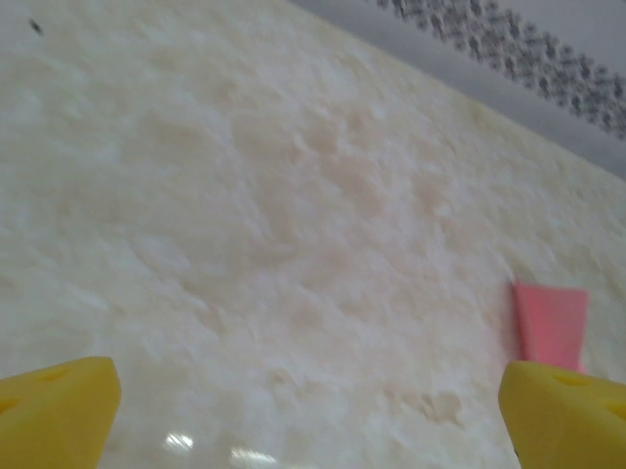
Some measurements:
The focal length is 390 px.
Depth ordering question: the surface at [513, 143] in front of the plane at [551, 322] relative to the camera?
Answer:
No.
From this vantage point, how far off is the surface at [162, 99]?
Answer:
Roughly 35cm.
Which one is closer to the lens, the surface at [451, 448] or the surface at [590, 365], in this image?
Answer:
The surface at [451, 448].
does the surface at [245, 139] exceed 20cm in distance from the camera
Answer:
Yes.
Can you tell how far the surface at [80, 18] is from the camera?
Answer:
Roughly 36cm.
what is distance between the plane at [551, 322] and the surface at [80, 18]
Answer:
Roughly 54cm.
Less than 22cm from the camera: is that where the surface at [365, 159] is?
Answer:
No.
